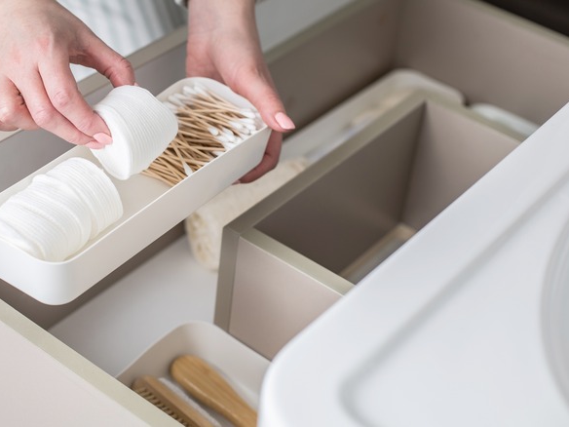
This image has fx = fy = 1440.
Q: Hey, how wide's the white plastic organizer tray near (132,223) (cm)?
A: 8.2cm
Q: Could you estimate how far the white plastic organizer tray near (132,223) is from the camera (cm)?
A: 99.1cm
